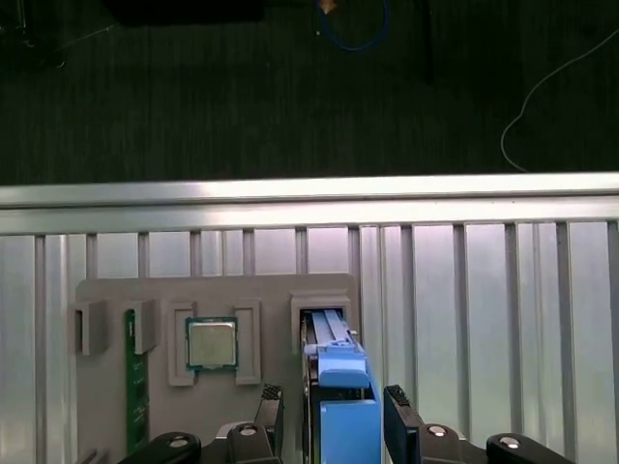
Prompt: gripper aperture needed for the processor chip (inches)? Number only.
Response: 1.3

Prompt: Checking: how far is the processor chip from my camera right now (inches)? Number only.
Response: 10.4

